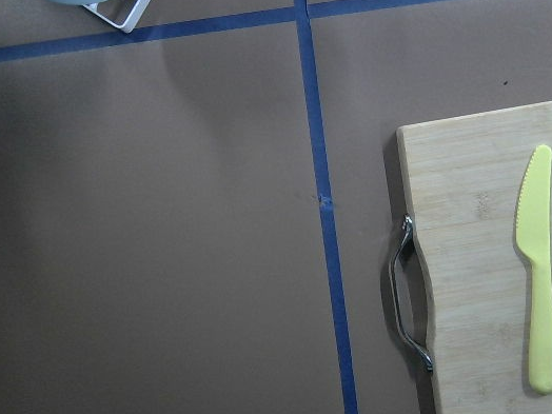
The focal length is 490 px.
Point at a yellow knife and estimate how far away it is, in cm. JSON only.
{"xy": [545, 373], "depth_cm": 34.0}
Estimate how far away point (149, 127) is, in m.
0.345
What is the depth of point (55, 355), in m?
0.356
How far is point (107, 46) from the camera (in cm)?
34.1
